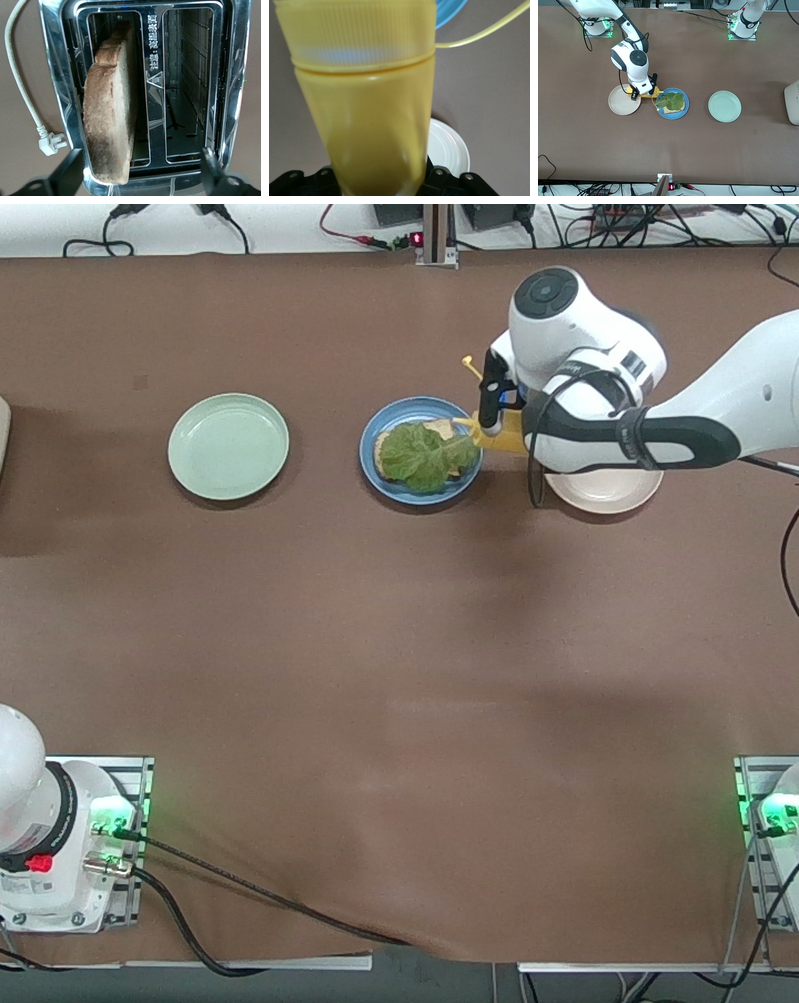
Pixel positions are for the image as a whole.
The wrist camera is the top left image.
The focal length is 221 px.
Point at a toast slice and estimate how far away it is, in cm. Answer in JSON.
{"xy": [112, 115], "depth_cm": 13.6}
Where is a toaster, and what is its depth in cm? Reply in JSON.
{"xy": [143, 7], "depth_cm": 14.9}
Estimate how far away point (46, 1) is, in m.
0.14
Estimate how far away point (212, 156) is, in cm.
13.6
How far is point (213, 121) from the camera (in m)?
0.19
